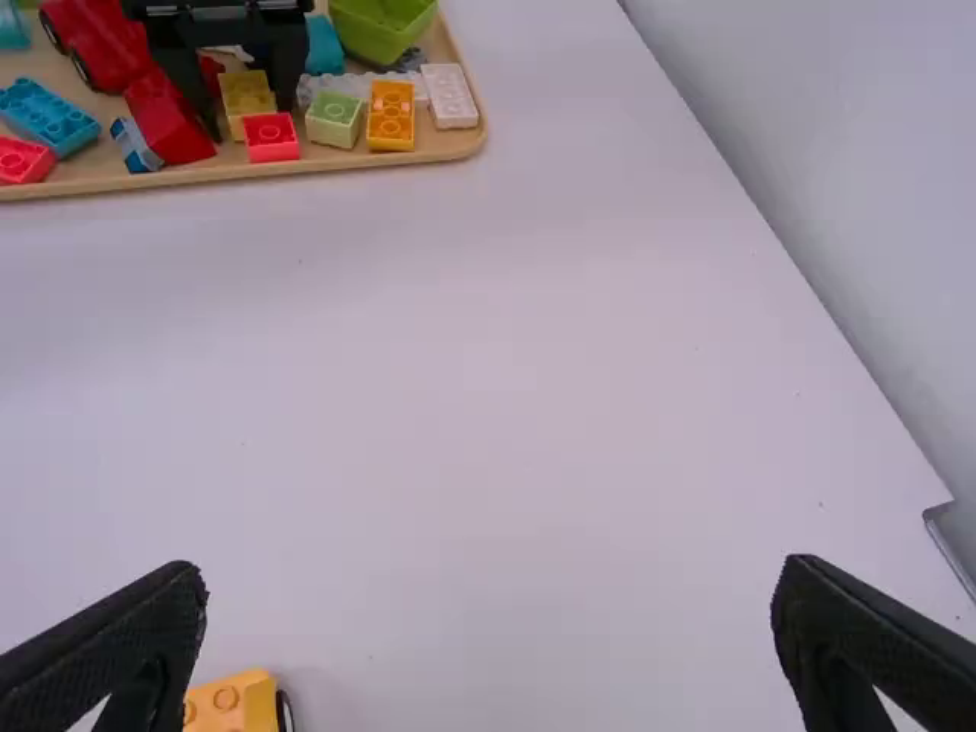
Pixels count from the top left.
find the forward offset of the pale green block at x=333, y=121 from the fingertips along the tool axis 373 mm.
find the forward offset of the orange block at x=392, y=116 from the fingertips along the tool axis 385 mm.
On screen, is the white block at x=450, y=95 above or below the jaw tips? Above.
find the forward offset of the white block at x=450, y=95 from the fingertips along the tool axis 433 mm.
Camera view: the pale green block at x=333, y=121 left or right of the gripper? Left.
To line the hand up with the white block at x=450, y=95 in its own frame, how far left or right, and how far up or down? Left by 33 mm, up by 65 mm.
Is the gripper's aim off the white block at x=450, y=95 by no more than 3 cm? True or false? False.
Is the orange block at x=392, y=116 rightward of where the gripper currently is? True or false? False.
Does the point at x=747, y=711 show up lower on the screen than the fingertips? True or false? True.
